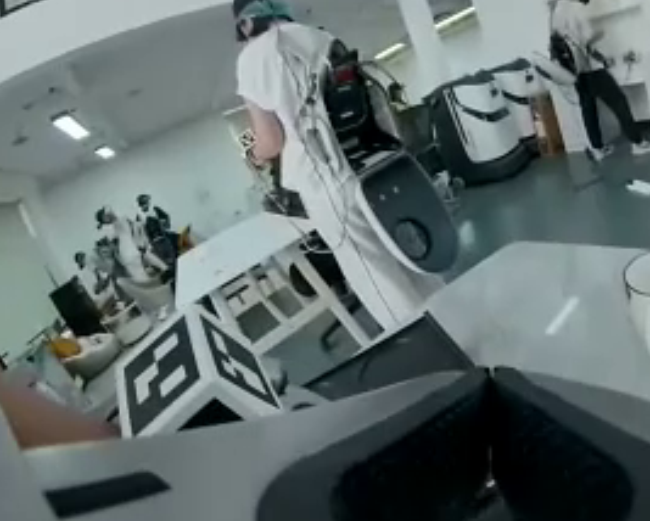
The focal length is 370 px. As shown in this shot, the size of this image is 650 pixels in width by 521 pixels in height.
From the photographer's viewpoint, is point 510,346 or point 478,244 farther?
point 478,244

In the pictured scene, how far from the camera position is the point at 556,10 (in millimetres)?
2089

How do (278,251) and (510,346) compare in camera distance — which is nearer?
(510,346)

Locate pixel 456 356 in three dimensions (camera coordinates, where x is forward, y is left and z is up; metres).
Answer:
(0.377, -0.131, -0.106)

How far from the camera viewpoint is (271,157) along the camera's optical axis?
1323 millimetres

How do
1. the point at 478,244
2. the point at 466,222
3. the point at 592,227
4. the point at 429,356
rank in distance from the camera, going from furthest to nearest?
the point at 466,222 > the point at 478,244 > the point at 592,227 > the point at 429,356

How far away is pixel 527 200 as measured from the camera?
2.55 meters

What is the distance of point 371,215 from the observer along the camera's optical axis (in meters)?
1.21

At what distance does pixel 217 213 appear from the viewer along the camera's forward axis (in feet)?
25.00

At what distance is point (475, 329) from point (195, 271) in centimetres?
152.4

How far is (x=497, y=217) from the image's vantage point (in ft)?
8.43

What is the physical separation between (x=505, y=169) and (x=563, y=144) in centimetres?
71.6

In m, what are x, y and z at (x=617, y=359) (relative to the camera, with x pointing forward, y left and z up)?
(0.312, -0.296, -0.123)

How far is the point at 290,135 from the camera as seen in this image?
3.954 ft

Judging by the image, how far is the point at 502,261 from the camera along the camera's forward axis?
2.016 ft

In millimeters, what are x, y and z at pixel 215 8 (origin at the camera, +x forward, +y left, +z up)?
(2837, 1070, 1981)

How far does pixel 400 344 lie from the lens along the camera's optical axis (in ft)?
1.49

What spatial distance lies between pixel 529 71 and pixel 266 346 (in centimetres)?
349.8

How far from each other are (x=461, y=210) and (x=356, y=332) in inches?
74.48

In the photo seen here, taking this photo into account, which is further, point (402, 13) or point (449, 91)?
point (402, 13)

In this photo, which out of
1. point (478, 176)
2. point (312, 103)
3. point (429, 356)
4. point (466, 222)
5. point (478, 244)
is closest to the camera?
point (429, 356)

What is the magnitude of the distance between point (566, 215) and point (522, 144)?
1.49 meters

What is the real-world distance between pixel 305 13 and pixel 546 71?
10.901ft
